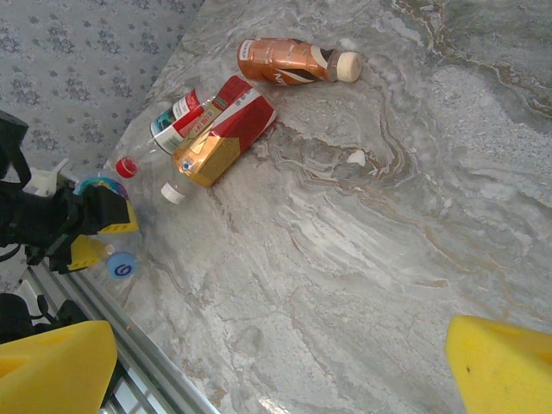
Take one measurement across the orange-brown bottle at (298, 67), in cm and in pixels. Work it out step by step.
Physical span ≈ 5.0 cm
Edges: (298, 83), (300, 40)
Apparent span = √((300 − 298)² + (83 − 40)²) = 43 px
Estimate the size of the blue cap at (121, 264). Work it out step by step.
Physical span ≈ 3.7 cm
Edges: (108, 269), (135, 260)
Apparent span = √((135 − 108)² + (269 − 260)²) = 28 px
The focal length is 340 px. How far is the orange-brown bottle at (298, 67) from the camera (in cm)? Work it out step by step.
Depth = focal length × physical span / apparent span = 340 × 5.0 / 43 = 39.5 cm
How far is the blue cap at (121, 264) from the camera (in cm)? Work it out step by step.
Depth = focal length × physical span / apparent span = 340 × 3.7 / 28 = 44.9 cm
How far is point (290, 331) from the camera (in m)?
0.319
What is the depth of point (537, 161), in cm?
26.5
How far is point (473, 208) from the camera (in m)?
0.277
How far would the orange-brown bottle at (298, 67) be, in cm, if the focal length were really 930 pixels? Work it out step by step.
Depth = focal length × physical span / apparent span = 930 × 5.0 / 43 = 108.1 cm
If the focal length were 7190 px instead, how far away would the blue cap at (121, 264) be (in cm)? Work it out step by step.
Depth = focal length × physical span / apparent span = 7190 × 3.7 / 28 = 950.1 cm
